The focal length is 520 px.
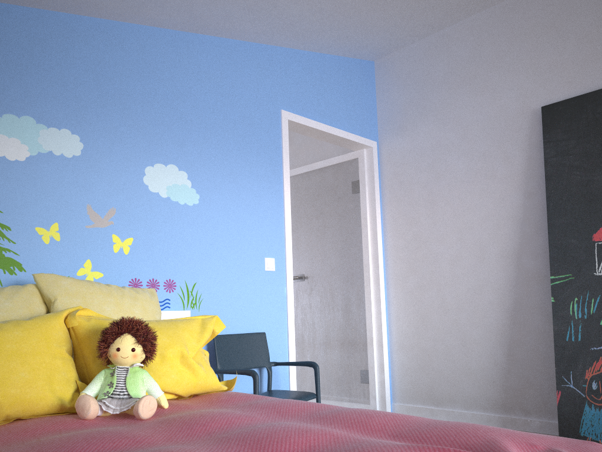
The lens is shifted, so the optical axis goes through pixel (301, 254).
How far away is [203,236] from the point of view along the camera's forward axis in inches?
115

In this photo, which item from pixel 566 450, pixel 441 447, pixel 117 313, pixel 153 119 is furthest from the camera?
pixel 153 119

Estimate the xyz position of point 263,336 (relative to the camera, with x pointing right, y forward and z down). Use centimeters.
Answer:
(-22, 309, 48)

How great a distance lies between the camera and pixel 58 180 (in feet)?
7.89

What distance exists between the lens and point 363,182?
13.6 feet

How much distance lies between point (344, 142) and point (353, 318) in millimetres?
1378

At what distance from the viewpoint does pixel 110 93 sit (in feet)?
8.64

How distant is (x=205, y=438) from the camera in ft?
4.32

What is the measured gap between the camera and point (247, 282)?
10.2 ft

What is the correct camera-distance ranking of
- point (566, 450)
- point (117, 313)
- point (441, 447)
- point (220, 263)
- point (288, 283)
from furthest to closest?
point (288, 283), point (220, 263), point (117, 313), point (566, 450), point (441, 447)

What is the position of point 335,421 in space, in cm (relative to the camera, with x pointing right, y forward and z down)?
(10, 145, 46)

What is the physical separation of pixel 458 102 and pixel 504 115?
38cm

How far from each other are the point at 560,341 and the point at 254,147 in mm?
2146

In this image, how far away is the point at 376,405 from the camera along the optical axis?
12.9ft

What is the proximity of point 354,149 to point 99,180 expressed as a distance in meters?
2.22

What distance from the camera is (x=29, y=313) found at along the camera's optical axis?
196 cm

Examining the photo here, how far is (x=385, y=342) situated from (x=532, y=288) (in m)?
1.17

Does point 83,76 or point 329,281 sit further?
point 329,281

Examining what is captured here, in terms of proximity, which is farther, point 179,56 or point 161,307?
point 179,56

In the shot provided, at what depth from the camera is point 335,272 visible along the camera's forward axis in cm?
429

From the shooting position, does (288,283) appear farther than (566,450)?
Yes

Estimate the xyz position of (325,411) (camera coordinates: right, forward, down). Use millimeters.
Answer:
(75, 1604, 483)

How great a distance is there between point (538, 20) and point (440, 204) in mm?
1321
